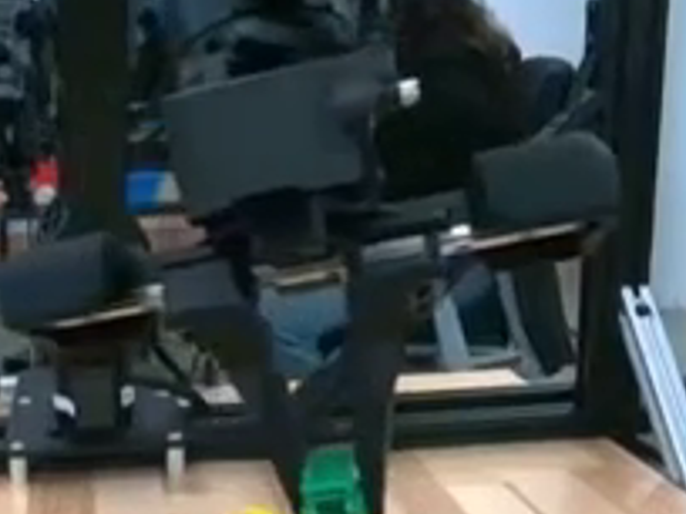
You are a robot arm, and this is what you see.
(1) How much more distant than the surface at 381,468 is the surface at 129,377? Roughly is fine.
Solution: 0.41m
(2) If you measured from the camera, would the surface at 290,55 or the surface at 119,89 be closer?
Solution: The surface at 290,55
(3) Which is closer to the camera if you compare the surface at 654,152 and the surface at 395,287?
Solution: The surface at 395,287
